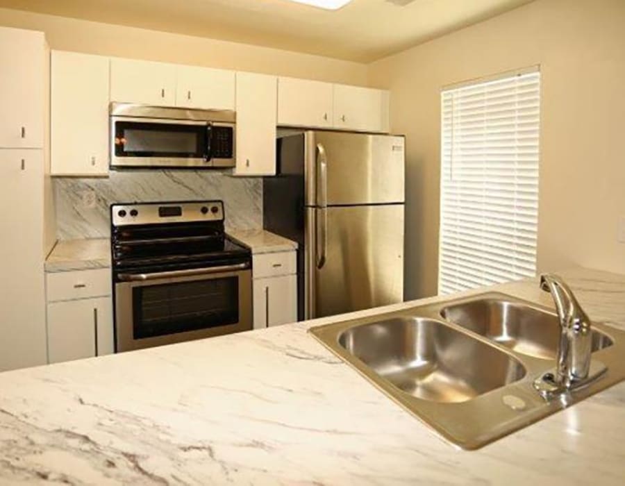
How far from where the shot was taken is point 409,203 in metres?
3.58

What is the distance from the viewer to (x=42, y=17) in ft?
9.33

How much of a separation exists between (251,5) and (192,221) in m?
1.44

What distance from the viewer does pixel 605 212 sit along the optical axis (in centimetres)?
230

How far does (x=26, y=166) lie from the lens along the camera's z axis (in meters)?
2.33

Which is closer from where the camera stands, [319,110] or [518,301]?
[518,301]

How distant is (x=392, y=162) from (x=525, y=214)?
2.91 ft

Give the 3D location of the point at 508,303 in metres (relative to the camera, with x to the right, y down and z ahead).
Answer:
(0.71, 0.22, 1.69)

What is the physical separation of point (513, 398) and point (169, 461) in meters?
0.68

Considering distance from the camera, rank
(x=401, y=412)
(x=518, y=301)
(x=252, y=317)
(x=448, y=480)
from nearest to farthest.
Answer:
(x=448, y=480) < (x=401, y=412) < (x=518, y=301) < (x=252, y=317)

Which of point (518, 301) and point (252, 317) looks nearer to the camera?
point (518, 301)

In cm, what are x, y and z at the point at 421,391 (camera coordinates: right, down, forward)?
(32, 44, 137)

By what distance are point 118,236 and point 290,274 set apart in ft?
3.77

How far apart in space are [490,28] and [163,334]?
2.65 meters

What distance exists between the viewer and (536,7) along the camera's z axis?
8.38 ft

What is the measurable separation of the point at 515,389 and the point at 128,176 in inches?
113

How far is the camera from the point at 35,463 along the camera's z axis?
73 cm

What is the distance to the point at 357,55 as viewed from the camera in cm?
369

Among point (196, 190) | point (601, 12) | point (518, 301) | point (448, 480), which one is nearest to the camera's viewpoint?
point (448, 480)

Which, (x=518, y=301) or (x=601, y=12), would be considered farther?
(x=601, y=12)

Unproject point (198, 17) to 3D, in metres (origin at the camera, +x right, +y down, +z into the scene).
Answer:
(-0.70, -1.38, 2.85)

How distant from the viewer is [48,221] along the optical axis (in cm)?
263

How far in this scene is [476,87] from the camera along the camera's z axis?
2.96m
